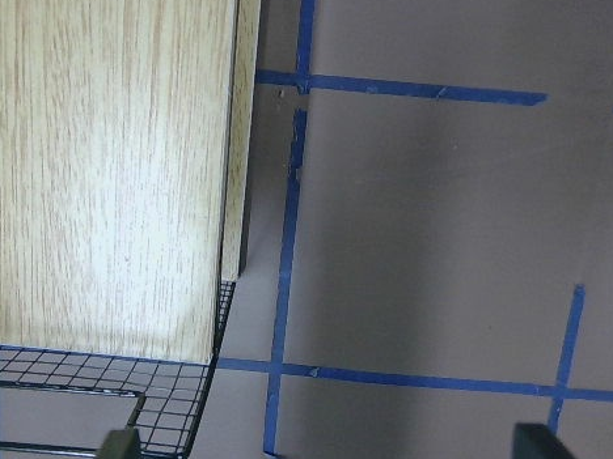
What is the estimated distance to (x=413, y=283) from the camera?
498 mm

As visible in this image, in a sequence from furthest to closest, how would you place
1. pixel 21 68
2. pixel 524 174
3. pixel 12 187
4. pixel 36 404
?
pixel 36 404 → pixel 524 174 → pixel 12 187 → pixel 21 68

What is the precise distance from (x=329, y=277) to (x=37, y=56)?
0.281 m

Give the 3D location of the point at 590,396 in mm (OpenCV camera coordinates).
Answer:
(240, 142, 527)

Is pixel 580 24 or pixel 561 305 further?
pixel 561 305

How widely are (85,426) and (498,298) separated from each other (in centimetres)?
36.7

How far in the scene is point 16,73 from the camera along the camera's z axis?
11.87 inches

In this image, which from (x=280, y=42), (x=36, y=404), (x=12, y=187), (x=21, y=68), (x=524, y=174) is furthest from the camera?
(x=36, y=404)

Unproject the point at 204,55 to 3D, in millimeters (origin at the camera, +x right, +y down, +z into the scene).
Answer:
(-56, -96, 328)

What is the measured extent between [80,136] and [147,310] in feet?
0.369

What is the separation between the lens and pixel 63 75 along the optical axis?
29.7cm

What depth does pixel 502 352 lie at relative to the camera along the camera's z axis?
51.5cm

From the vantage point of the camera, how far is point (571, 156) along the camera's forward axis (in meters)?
0.477

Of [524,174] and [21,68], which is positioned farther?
[524,174]

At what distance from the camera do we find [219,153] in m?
0.351

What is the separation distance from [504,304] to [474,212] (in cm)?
8.2

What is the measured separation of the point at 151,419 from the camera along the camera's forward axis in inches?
20.21

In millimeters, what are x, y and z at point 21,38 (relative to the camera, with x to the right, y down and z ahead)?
(-142, -96, 295)

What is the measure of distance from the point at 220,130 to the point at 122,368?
259 millimetres

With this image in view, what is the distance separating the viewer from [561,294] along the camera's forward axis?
1.654 feet

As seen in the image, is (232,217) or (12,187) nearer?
(12,187)

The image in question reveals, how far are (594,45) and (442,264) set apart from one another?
19.9 cm

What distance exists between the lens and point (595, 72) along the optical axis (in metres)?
0.462
